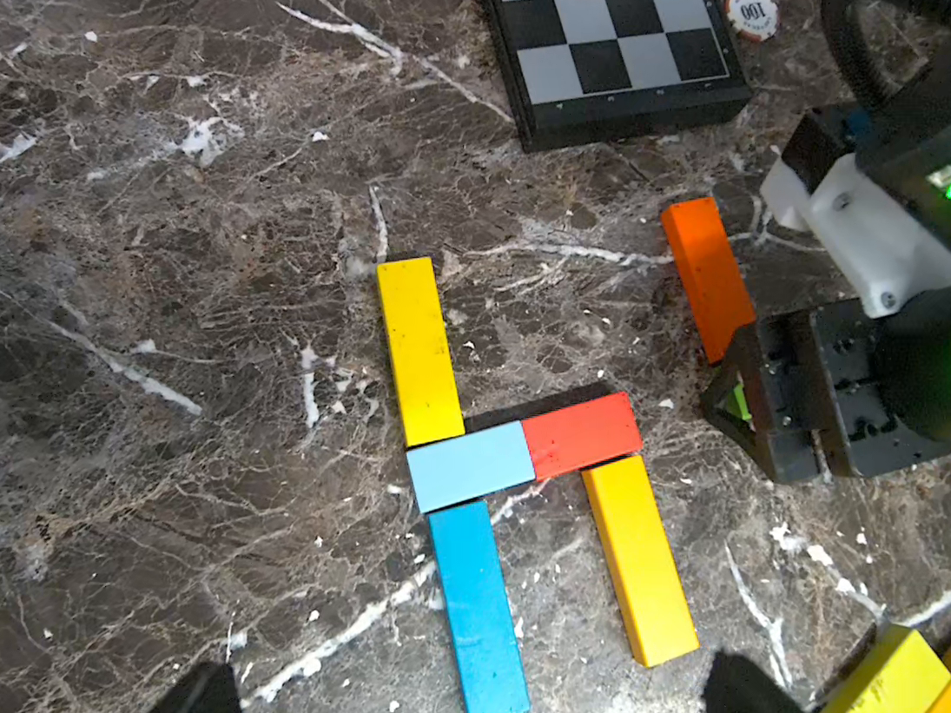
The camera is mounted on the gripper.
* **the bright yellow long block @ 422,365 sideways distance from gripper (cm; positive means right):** -2
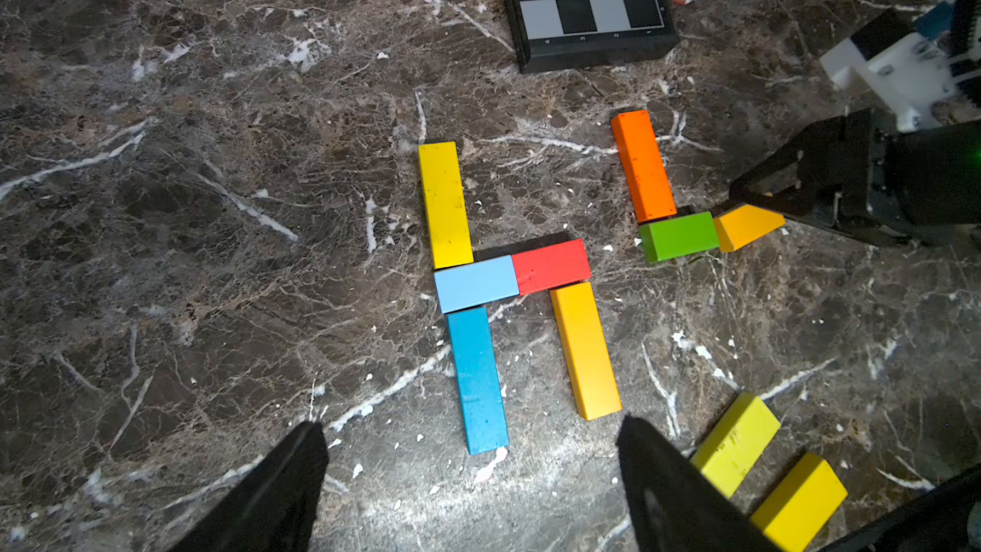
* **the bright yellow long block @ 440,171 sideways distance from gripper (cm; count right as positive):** -2
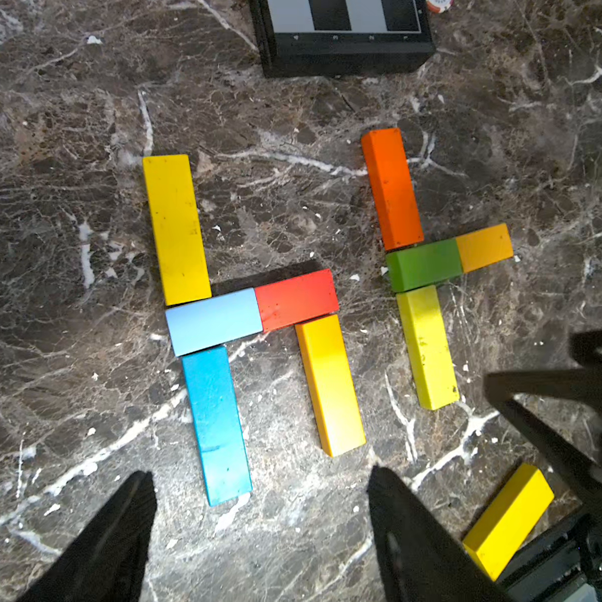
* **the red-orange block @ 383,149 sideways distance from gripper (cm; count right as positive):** +10
